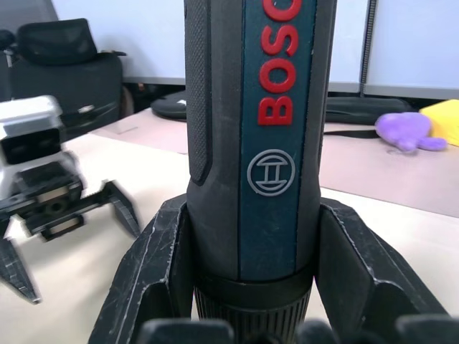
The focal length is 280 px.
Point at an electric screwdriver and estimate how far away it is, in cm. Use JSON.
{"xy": [257, 55], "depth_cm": 5.9}
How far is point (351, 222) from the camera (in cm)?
6.9
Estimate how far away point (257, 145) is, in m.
0.063
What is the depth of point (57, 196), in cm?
22.3
